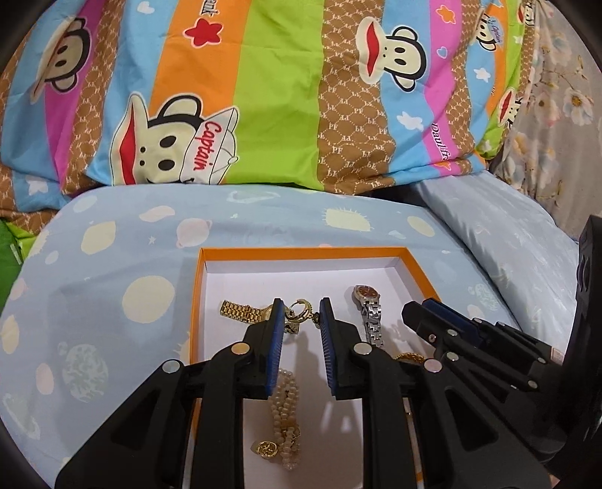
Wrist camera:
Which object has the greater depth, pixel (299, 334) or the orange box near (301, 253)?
orange box near (301, 253)

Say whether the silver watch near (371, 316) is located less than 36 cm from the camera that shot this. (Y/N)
Y

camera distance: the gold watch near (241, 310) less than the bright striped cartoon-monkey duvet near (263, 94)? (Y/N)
Y

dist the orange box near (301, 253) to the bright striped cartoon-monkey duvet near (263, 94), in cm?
28

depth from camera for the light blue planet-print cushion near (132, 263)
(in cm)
18

